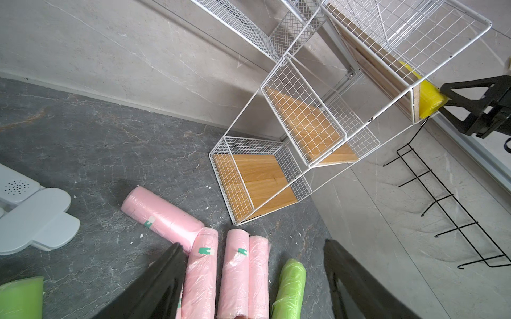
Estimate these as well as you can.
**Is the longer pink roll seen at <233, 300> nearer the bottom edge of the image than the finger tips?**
Yes.

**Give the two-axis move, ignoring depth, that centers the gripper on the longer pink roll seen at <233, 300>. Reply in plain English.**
In the plane normal to the approach direction, the tool must move to align with the longer pink roll seen at <233, 300> by 3.6cm to the left and 24.9cm down.

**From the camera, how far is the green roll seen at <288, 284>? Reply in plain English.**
The green roll seen at <288, 284> appears at a camera distance of 38.7cm.

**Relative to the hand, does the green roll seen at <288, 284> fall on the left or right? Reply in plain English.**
For alignment with the green roll seen at <288, 284>, the direction of travel is right.

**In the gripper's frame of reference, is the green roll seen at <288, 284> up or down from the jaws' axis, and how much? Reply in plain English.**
The gripper's vertical error to the green roll seen at <288, 284>, expressed in its own frame, is 32.5cm down.

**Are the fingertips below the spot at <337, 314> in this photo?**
No.

